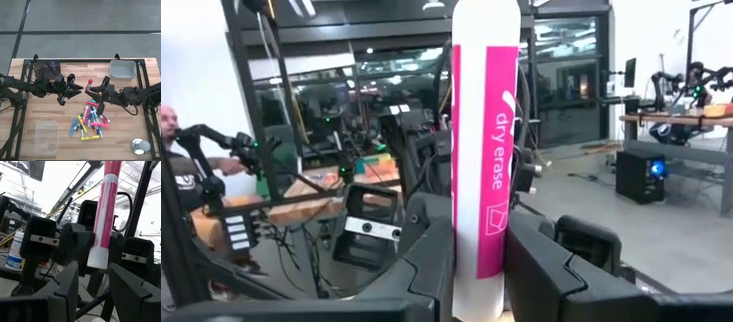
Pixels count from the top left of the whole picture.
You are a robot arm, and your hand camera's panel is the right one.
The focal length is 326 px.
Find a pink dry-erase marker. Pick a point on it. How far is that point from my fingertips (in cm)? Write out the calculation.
Where the fingertips would meet: at (484, 232), depth: about 10.9 cm
Pink dry-erase marker: at (483, 150), depth: about 8.1 cm
Ahead = object depth - fingertip depth = 8.1 - 10.9 = -2.8 cm
Right of the fingertips: about -0.3 cm
Down from the fingertips: about -2.5 cm
Distance = sqrt(ahead^2 + right^2 + down^2) = sqrt((-2.8)^2 + (-0.3)^2 + (-2.5)^2) = 3.8 cm
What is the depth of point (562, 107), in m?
5.23
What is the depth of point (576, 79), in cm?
514.8
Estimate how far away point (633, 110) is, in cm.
368.4
